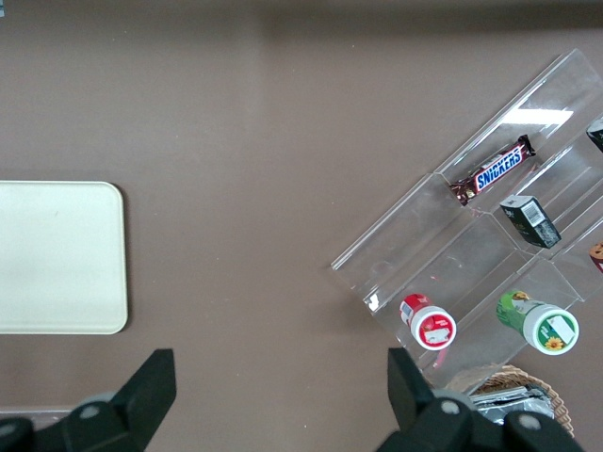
<question>Looking at this photo, what's the depth of the spot at <495, 161>?</question>
<answer>Roughly 55.3 centimetres from the viewpoint.</answer>
<question>Looking at this photo, what's the depth of the spot at <396, 385>?</question>
<answer>Roughly 12.8 centimetres from the viewpoint.</answer>
<question>Looking at this photo, what's the depth of the spot at <253, 315>?</question>
<answer>Roughly 62.6 centimetres from the viewpoint.</answer>
<question>Looking at this photo, what's the depth of the spot at <447, 134>?</question>
<answer>Roughly 60.1 centimetres from the viewpoint.</answer>
<question>Looking at this photo, what's the depth of the spot at <223, 121>?</question>
<answer>Roughly 59.8 centimetres from the viewpoint.</answer>
<question>Looking at this photo, what's the depth of the spot at <352, 225>?</question>
<answer>Roughly 61.3 centimetres from the viewpoint.</answer>
<question>What's the distance between the spot at <266, 40> and the spot at <352, 225>?</question>
<answer>It's about 32.1 centimetres.</answer>
<question>How far back from the lens is the spot at <266, 40>?</question>
<answer>I'd estimate 58.6 centimetres.</answer>
